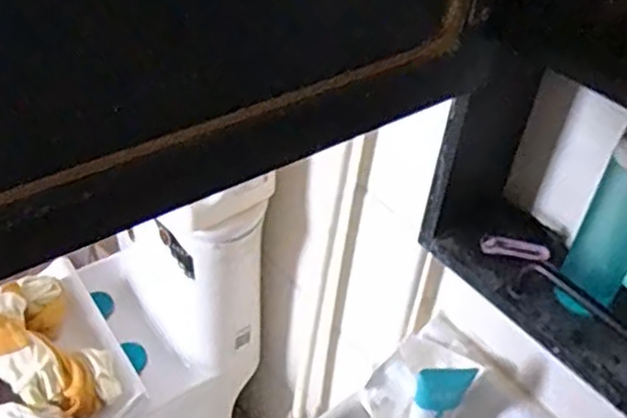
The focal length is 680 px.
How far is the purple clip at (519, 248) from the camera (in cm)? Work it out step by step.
Edges: (479, 243), (550, 253)
Real span ≈ 6.4 cm
Apparent span = √((550 - 479)² + (253 - 243)²) = 72 px
Distance = focal length × real span / apparent span = 680 × 6.4 / 72 = 60.4 cm
